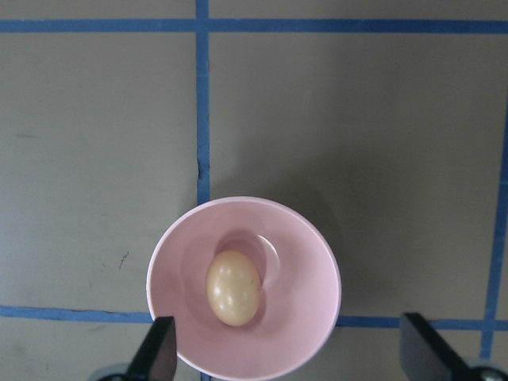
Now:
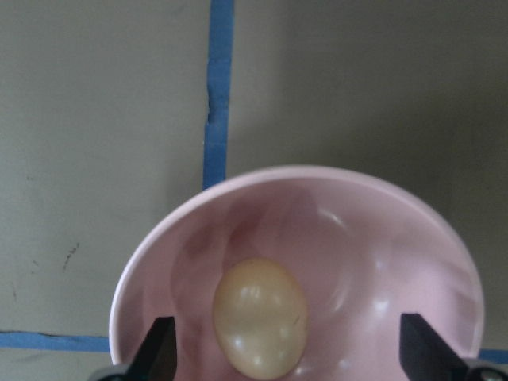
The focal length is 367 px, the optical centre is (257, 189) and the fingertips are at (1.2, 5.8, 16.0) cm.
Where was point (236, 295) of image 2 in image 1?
[217, 272]
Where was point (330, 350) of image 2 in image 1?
[274, 307]
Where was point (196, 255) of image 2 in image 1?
[195, 252]
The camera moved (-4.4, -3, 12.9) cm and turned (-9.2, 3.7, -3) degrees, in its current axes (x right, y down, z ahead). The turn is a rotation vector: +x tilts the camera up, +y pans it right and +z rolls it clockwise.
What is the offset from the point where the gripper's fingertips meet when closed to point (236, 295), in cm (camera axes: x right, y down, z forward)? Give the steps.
Same point in image 1: (217, 272)
Lens distortion: small
Corrected for the turn = (217, 272) rotated by (9.2, -3.7, 3) degrees = (191, 209)
Disparity in y = 209 − 295 = -86 px
Pixels from centre = 209 − 189 = 20 px
Depth = (focal length × move down − pixels from centre × move ahead) ÷ disparity = (367 × (-3) − 20 × 12.9) ÷ (-86) = (-1101 − 258) ÷ (-86) = -1359 ÷ (-86) = 15.8 cm
Right of the camera = (x − centre x) × depth ÷ focal length = (236 − 257) × 15.8 ÷ 367 = -0.9 cm
Down from the camera = (y − centre y) × depth ÷ focal length = (295 − 189) × 15.8 ÷ 367 = 4.6 cm
Offset = (right, down, depth) − fingertips = (-0.9, 4.6, 15.8) − (1.2, 5.8, 16.0) = (-2.1, -1.2, -0.2) cm
Would closing now pinch that exact spot? maybe
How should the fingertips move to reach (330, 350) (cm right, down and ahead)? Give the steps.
Same point in image 1: (274, 307)
Lens distortion: small
Corrected for the turn = (274, 307) rotated by (9.2, -3.7, 3) degrees = (246, 245)
Disparity in y = 245 − 350 = -105 px
Pixels from centre = 245 − 189 = 56 px
Depth = (focal length × move down − pixels from centre × move ahead) ÷ disparity = (367 × (-3) − 56 × 12.9) ÷ (-105) = (-1101 − 722.4) ÷ (-105) = -1823.4 ÷ (-105) = 17.4 cm
Right of the camera = (x − centre x) × depth ÷ focal length = (330 − 257) × 17.4 ÷ 367 = 3.5 cm
Down from the camera = (y − centre y) × depth ÷ focal length = (350 − 189) × 17.4 ÷ 367 = 7.6 cm
Offset = (right, down, depth) − fingertips = (3.5, 7.6, 17.4) − (1.2, 5.8, 16.0) = (2.3, 1.8, 1.4) cm
Would closing now pinch that exact spot? no
